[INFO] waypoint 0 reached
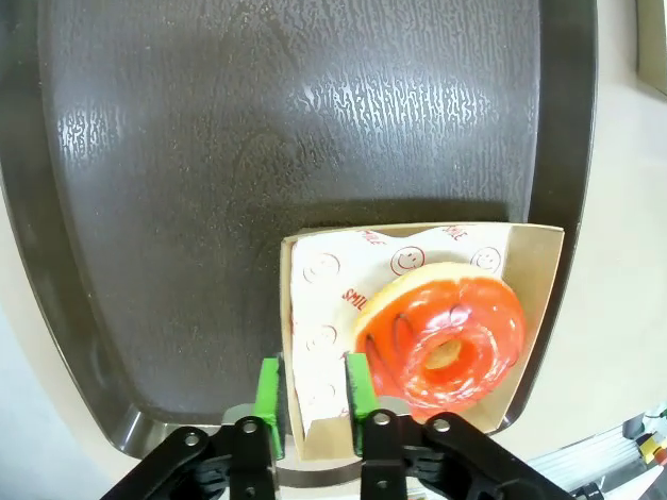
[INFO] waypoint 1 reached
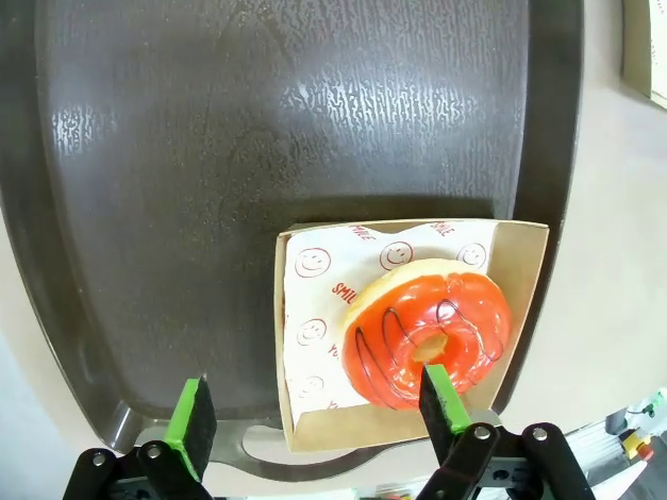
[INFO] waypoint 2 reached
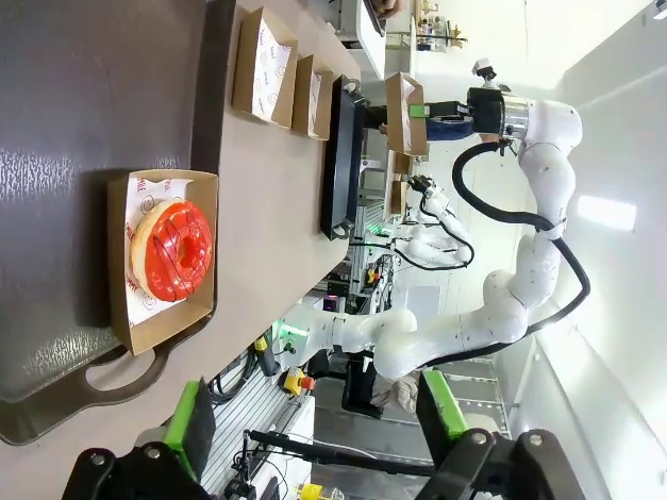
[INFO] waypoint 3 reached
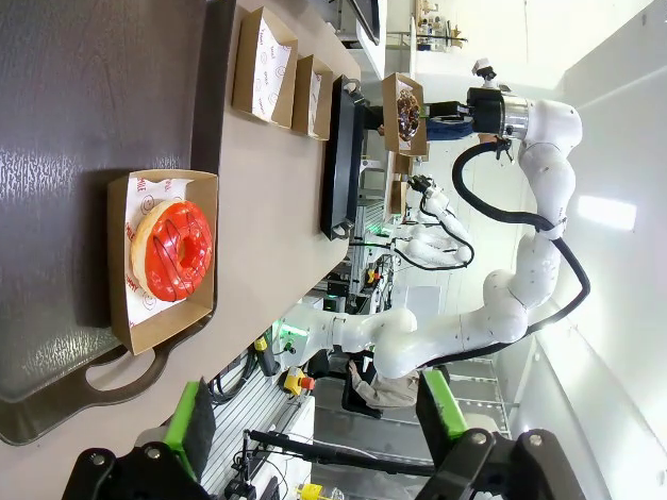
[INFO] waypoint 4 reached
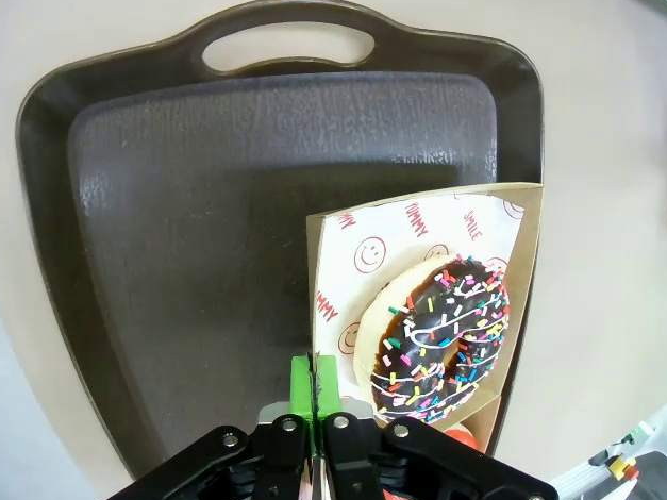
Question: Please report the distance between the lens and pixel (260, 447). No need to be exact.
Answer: 9 centimeters or so.

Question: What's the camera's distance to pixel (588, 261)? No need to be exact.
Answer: 28 centimeters from the camera.

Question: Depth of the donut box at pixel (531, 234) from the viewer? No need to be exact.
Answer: I'd say 19 centimeters.

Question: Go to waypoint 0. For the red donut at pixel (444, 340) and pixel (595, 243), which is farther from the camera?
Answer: Looks like pixel (595, 243).

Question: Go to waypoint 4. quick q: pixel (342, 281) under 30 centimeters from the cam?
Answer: yes

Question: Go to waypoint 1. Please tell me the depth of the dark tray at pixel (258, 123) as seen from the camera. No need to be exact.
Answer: Estimated at 17 centimeters.

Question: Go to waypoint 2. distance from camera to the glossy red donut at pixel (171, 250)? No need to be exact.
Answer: I'd estimate 31 centimeters.

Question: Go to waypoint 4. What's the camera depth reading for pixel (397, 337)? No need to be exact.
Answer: Estimated at 16 centimeters.

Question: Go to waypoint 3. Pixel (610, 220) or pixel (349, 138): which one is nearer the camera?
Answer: Looks like pixel (349, 138).

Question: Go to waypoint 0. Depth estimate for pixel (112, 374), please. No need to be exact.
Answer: Around 21 centimeters.

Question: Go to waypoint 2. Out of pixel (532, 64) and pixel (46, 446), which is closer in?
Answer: pixel (46, 446)

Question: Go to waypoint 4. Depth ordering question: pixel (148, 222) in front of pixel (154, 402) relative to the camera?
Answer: yes

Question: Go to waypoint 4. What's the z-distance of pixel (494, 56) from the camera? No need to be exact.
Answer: 19 centimeters or so.

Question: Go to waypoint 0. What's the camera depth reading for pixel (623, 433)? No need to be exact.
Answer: About 56 centimeters.

